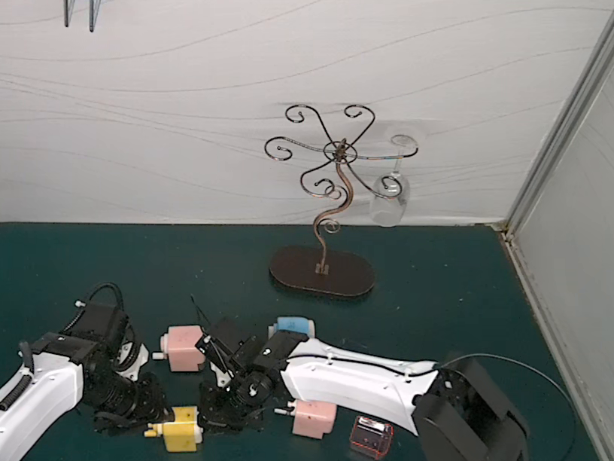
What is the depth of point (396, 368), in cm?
57.2
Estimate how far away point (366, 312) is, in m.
1.11
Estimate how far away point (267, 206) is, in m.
1.25
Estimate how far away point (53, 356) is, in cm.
61.8
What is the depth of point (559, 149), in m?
1.08
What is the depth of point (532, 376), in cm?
50.2
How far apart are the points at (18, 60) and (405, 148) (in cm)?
68.4
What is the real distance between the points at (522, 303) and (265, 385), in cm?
71.7
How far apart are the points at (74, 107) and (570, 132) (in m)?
0.94
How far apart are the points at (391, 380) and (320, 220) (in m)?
0.52
